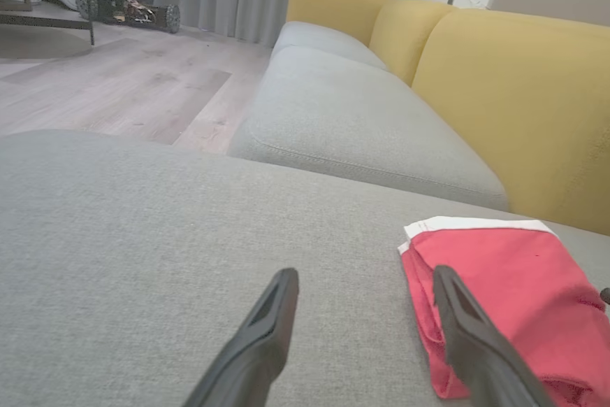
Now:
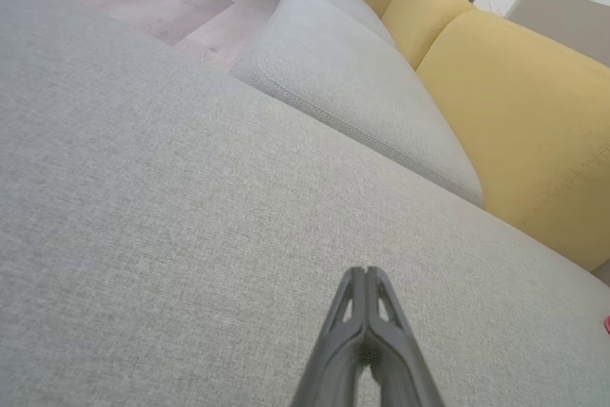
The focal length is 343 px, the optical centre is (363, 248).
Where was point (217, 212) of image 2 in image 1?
[206, 309]
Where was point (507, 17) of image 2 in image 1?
[489, 7]
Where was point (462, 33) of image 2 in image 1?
[446, 36]
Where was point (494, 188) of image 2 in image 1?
[516, 182]
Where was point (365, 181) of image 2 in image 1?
[363, 225]
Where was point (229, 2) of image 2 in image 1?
[227, 75]
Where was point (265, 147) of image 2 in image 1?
[253, 222]
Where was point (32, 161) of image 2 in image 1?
[27, 308]
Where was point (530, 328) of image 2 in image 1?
hidden
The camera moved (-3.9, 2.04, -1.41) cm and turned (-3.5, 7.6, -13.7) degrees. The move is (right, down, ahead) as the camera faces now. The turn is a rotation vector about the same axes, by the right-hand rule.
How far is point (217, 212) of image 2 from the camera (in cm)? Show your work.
Same point in image 1: (206, 309)
Lens distortion: small
Corrected for the turn = (206, 309) rotated by (3.5, -7.6, 13.7) degrees = (140, 244)
Parallax in x = 140 − 217 = -77 px
Pixels from centre = 140 − 363 = -223 px
Depth = (focal length × move right − pixels from centre × move ahead) ÷ parallax = (343 × (-3.9) − (-223) × (-1.41)) ÷ (-77) = (-1337.7 − 314.43) ÷ (-77) = -1652.13 ÷ (-77) = 21.5 cm
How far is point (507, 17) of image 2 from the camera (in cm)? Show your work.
Same point in image 1: (489, 7)
Lens distortion: too large to triangulate
Depth by eye ≈ 164.3 cm
